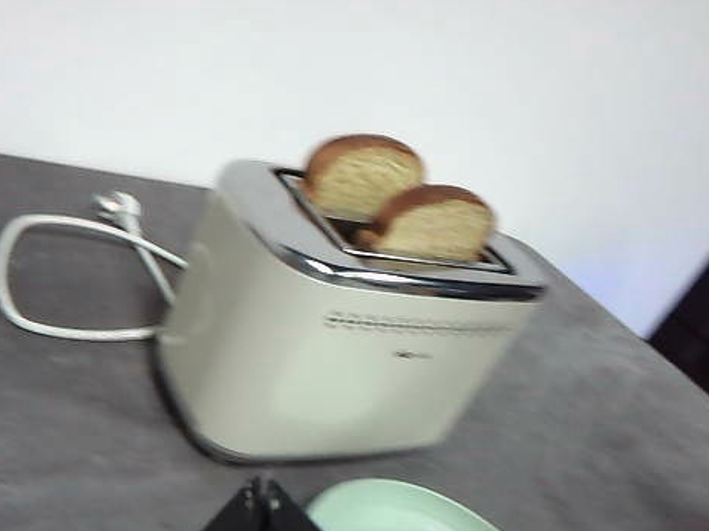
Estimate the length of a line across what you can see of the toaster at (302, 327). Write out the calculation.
Physical size ≈ 24.5 cm
Endpoints: (177, 289), (482, 383)
Apparent size = √((482 - 177)² + (383 - 289)²) = 319 px
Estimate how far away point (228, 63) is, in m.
0.817
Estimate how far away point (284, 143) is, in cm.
92.5
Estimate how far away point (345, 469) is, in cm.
55.2
